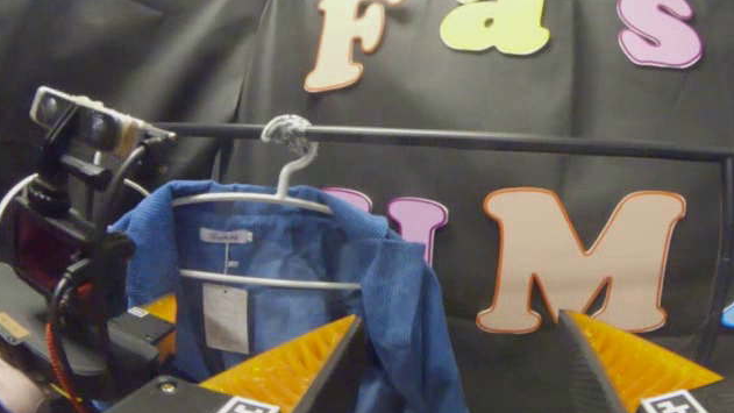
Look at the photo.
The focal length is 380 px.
> Along the viewing direction, how far away is the jacket at (293,284)? I need it in centimeters. Answer in JSON.
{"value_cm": 33}
> Depth estimate for pixel (312,298), please. I need it in centimeters. Answer in JSON.
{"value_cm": 34}
> Quick one: depth of pixel (636,282)? I need it in centimeters. Answer in JSON.
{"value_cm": 48}
> What's the 3D distance pixel (198,321) to the jacket at (293,284)? I need it in centimeters. Answer in JSON.
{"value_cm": 11}
> Can you tell how far pixel (575,236) is from the camera? I need it in centimeters. Answer in JSON.
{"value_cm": 53}
> How far does pixel (198,321) lie from the point of view of this shot? I need it in centimeters. Answer in JSON.
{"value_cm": 32}
> Please tell me the depth of pixel (491,365) as seen from the camera. I need it in centimeters. Answer in JSON.
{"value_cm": 61}
> How far away from the viewer does pixel (557,15) sit? I need it in centimeters. Answer in JSON.
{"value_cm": 61}
